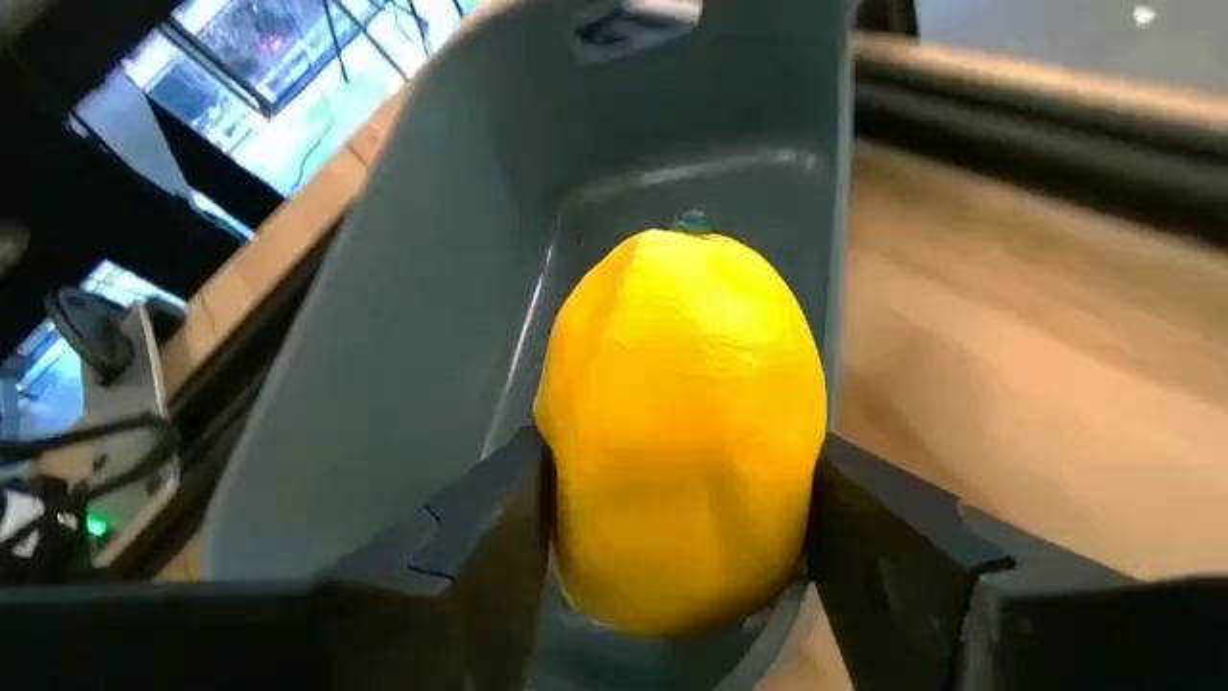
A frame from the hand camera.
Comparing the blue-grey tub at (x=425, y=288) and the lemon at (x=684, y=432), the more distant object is the blue-grey tub.
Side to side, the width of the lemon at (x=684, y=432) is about 43 mm.
